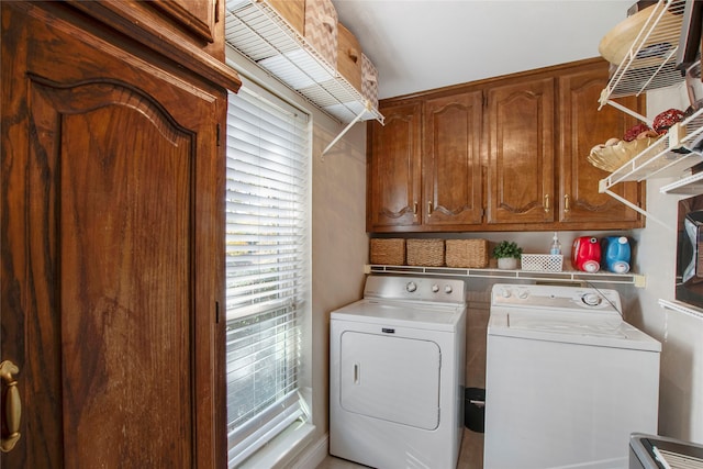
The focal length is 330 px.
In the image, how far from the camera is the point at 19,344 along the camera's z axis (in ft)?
1.59

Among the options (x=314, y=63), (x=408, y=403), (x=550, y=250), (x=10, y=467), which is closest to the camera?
(x=10, y=467)

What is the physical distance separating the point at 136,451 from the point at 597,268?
2.42 meters

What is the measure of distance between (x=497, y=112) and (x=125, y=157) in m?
2.26

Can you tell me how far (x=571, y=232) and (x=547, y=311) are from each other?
27.7 inches

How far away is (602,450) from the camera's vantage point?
1513 mm

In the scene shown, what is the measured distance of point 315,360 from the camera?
1976mm

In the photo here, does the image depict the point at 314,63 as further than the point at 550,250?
No

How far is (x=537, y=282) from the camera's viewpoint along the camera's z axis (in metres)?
2.34

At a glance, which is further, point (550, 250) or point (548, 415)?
point (550, 250)

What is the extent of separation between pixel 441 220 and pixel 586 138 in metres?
1.00

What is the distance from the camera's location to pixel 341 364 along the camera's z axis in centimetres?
202

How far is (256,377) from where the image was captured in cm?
161

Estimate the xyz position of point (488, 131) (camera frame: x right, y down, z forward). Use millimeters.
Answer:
(943, -712, 2260)

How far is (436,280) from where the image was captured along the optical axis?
238 centimetres

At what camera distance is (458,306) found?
86.0 inches

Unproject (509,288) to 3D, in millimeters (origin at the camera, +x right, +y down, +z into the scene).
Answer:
(1028, 351, 2137)

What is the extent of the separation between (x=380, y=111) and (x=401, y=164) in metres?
0.47

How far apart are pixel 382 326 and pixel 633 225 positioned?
5.17 ft

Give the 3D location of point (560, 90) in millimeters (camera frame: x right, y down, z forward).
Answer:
(1327, -913, 2078)

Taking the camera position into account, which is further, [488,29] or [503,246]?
[503,246]

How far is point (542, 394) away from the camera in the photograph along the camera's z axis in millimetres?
1606

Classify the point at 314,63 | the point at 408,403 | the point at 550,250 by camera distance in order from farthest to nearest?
the point at 550,250 > the point at 408,403 > the point at 314,63
